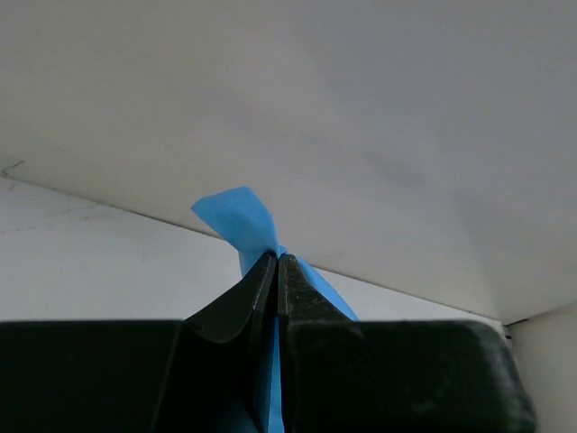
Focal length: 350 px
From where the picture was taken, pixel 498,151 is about 41 centimeters away.
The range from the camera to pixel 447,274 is 66 centimeters.
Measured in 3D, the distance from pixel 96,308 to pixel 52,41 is 31 centimeters.
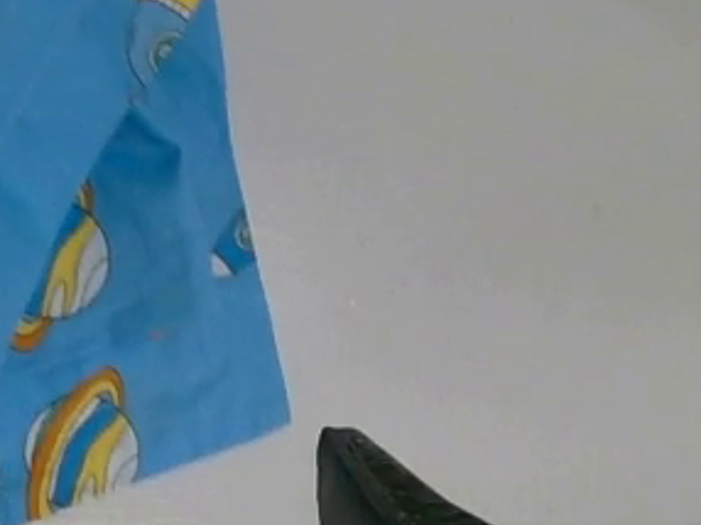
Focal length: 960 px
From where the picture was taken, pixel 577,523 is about 45 centimeters away.
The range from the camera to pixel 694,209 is 53 centimeters.
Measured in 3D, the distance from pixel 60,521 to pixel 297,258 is 13 centimeters.
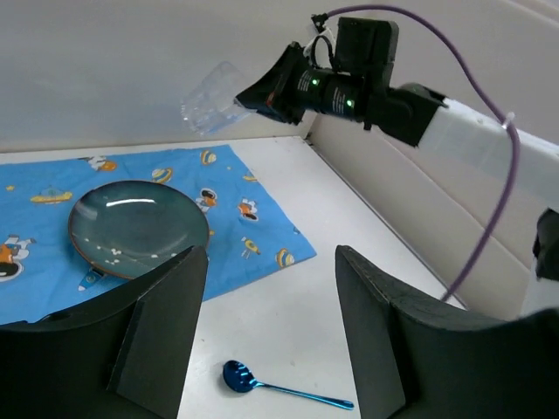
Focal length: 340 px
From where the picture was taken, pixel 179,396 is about 11 centimeters away.
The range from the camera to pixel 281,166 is 90 centimeters.
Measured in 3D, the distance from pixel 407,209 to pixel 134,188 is 67 centimeters.
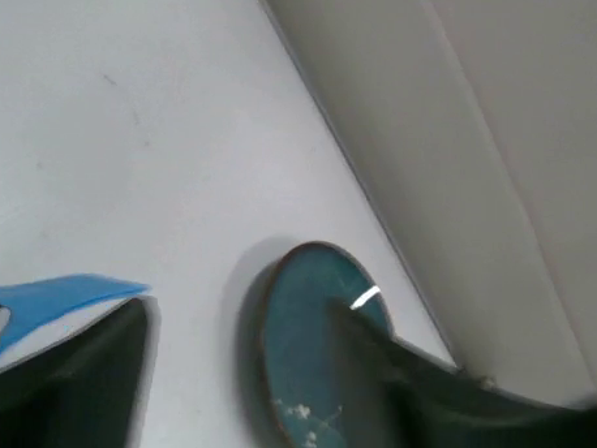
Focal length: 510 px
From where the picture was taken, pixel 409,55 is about 61 centimeters away.
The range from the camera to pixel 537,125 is 60 centimeters.
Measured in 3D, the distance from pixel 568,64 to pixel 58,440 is 61 centimeters.
